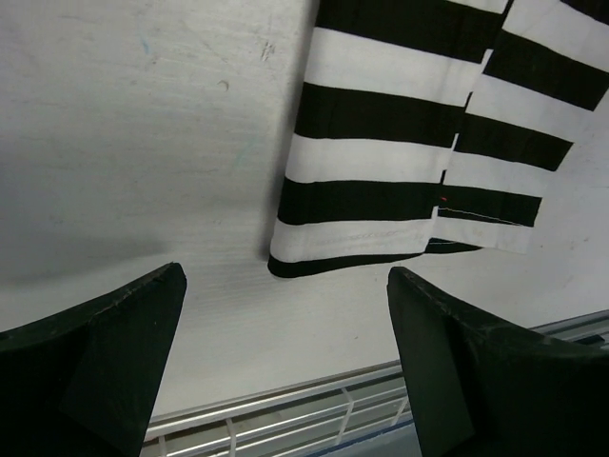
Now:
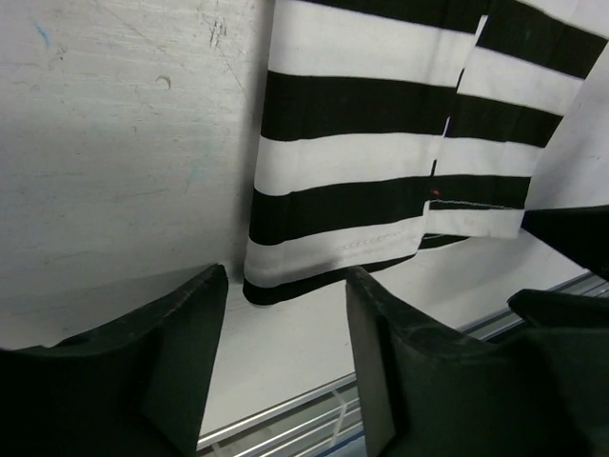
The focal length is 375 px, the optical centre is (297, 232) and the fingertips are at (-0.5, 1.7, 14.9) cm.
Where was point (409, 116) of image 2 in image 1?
[421, 129]
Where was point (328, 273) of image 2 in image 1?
[342, 258]
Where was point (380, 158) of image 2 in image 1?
[393, 162]
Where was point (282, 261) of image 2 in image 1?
[303, 240]
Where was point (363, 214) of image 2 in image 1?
[375, 210]
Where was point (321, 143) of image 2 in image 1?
[343, 143]
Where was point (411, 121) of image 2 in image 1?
[423, 133]
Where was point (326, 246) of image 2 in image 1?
[342, 233]
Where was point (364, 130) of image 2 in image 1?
[381, 137]
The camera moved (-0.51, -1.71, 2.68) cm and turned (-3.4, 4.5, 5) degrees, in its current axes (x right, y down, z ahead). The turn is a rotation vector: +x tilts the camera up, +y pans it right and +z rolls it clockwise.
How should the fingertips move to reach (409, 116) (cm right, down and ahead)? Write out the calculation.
In image 1: (421, 129)
Lens distortion: small
Corrected for the turn = (421, 129) rotated by (3.4, -4.5, -5) degrees = (381, 98)
Parallax in x = 381 − 409 = -28 px
Pixels from centre = 381 − 297 = 84 px
Depth = (focal length × move right − pixels from centre × move ahead) ÷ parallax = (375 × (-0.51) − 84 × 2.68) ÷ (-28) = (-191.25 − 225.12) ÷ (-28) = -416.37 ÷ (-28) = 14.9 cm
Right of the camera = (x − centre x) × depth ÷ focal length = (409 − 297) × 14.9 ÷ 375 = 4.5 cm
Down from the camera = (y − centre y) × depth ÷ focal length = (116 − 232) × 14.9 ÷ 375 = -4.6 cm
Offset = (right, down, depth) − fingertips = (4.5, -4.6, 14.9) − (-0.5, 1.7, 14.9) = (5.0, -6.3, 0.0) cm
If I closed now, would that point be between the fingertips? no
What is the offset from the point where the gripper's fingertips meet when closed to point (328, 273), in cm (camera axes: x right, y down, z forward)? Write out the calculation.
In image 1: (342, 258)
Lens distortion: small
Corrected for the turn = (342, 258) rotated by (3.4, -4.5, -5) degrees = (313, 233)
Parallax in y = 233 − 273 = -40 px
Pixels from centre = 233 − 232 = 1 px
Depth = (focal length × move down − pixels from centre × move ahead) ÷ parallax = (375 × (-1.71) − 1 × 2.68) ÷ (-40) = (-641.25 − 2.68) ÷ (-40) = -643.93 ÷ (-40) = 16.1 cm
Right of the camera = (x − centre x) × depth ÷ focal length = (328 − 297) × 16.1 ÷ 375 = 1.3 cm
Down from the camera = (y − centre y) × depth ÷ focal length = (273 − 232) × 16.1 ÷ 375 = 1.8 cm
Offset = (right, down, depth) − fingertips = (1.3, 1.8, 16.1) − (-0.5, 1.7, 14.9) = (1.8, 0.1, 1.2) cm
If I closed now, would that point be between the fingertips? maybe
